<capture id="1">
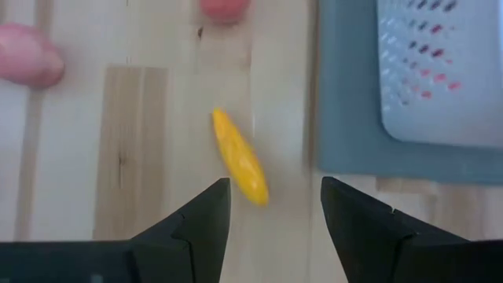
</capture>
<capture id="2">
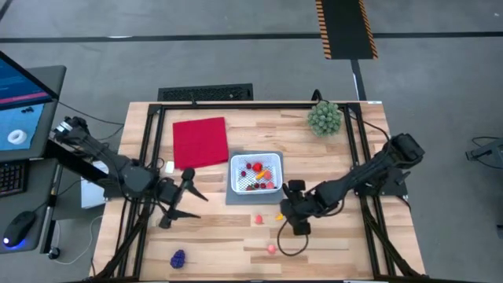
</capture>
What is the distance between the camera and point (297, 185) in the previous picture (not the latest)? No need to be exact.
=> 163 millimeters
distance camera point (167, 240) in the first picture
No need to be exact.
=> 57 millimeters
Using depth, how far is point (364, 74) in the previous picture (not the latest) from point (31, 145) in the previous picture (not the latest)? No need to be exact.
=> 207 millimeters
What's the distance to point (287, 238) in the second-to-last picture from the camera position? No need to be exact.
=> 161 millimeters
